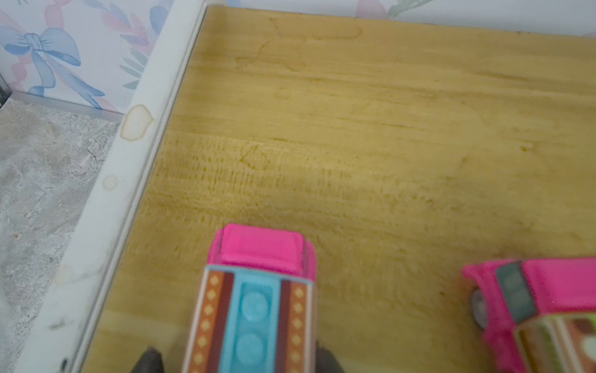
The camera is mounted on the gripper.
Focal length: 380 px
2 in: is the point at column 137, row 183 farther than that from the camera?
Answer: Yes
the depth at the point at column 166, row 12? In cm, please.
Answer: Looks like 42 cm.
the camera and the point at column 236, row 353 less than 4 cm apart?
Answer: No
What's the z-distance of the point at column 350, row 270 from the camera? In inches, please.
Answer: The point at column 350, row 270 sits about 5 in away.
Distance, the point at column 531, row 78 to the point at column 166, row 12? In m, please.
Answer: Best guess: 0.39 m.
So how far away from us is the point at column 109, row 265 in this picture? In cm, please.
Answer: Approximately 9 cm.
